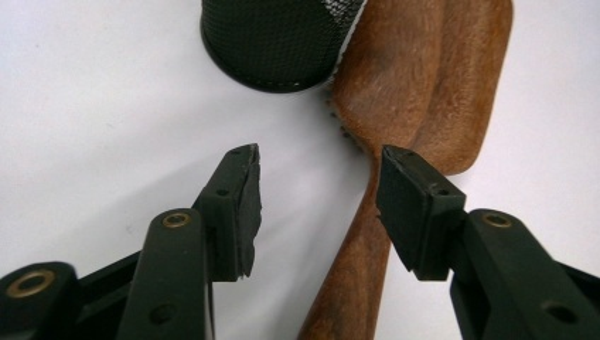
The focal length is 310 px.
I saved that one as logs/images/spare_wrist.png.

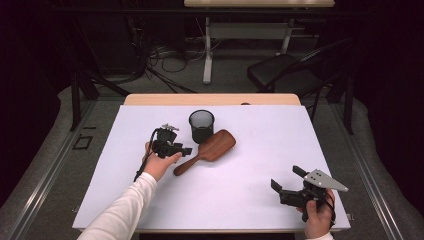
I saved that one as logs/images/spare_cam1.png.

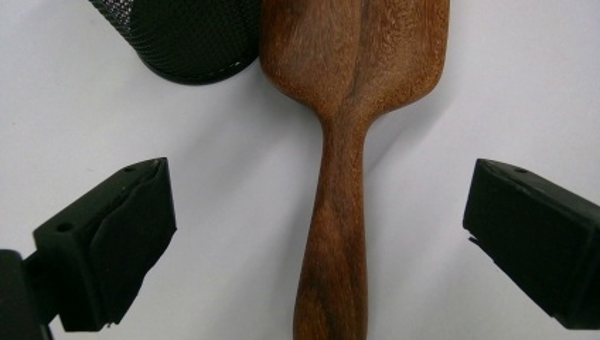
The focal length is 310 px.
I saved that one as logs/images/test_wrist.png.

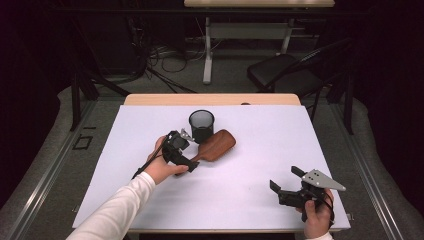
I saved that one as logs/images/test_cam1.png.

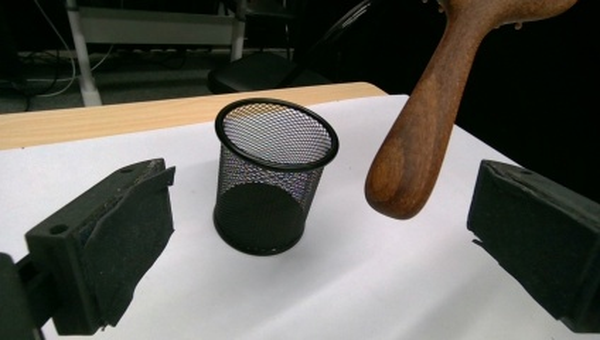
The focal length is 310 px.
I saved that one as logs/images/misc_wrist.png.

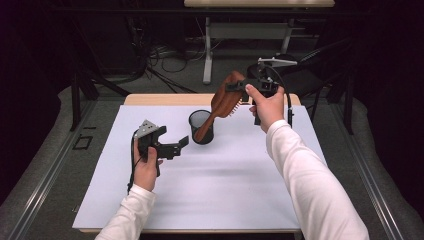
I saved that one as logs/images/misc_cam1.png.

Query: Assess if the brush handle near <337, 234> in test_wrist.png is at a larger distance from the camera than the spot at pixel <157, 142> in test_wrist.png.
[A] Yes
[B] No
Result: B
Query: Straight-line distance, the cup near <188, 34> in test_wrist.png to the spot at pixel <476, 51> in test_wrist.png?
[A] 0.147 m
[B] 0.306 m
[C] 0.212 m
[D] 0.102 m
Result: A
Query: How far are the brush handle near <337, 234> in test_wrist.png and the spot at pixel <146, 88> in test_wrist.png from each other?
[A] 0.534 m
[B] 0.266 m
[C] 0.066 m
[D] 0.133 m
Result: D
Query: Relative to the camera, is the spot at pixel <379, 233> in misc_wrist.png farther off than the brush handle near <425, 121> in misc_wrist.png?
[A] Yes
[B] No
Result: A
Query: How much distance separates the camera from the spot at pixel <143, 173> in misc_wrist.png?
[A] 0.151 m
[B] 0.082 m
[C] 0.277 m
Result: B
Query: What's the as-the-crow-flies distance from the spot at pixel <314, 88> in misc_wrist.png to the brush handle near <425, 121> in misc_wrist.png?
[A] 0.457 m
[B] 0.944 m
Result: A
